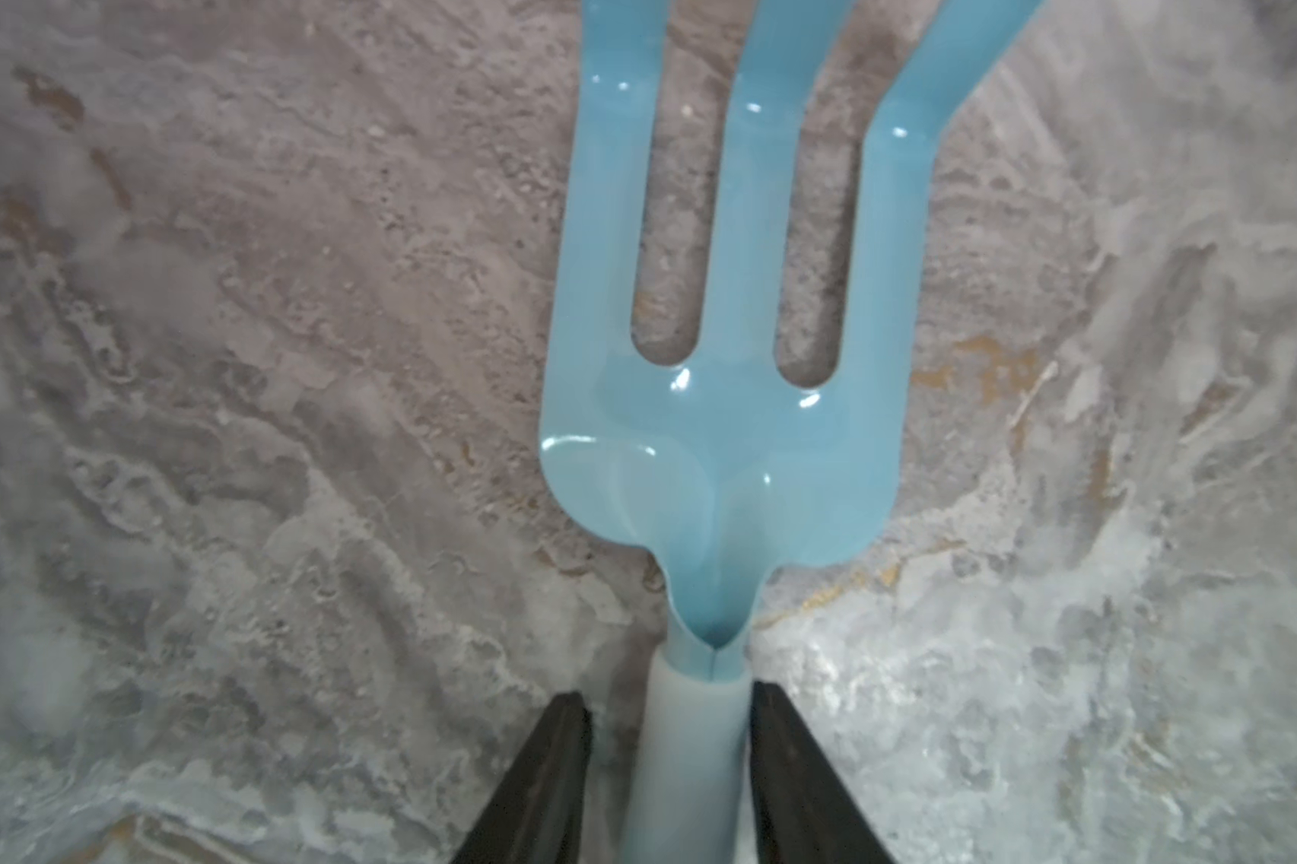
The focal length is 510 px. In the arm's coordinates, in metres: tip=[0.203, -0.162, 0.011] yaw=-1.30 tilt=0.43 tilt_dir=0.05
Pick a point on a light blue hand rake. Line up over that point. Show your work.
Light blue hand rake: pixel (707, 462)
Going straight down, the gripper lands at: (667, 707)
Offset right in the image ~ 0.007 m
Offset up in the image ~ 0.044 m
Image right, in the arm's axes = (cos(yaw), sin(yaw)) = (cos(-1.30), sin(-1.30)) = (0.267, -0.964)
Image up, in the arm's axes = (-sin(yaw), cos(yaw)) = (0.964, 0.267)
Move = offset right * image right + offset up * image up = 0.007 * (0.267, -0.964) + 0.044 * (0.964, 0.267) = (0.044, 0.005) m
New position = tip + move = (0.203, -0.162) + (0.044, 0.005) = (0.247, -0.157) m
Length of the move = sqrt(0.044**2 + 0.005**2) = 0.044 m
Already lined up (within 0.02 m)? 0.044 >= 0.02, so no
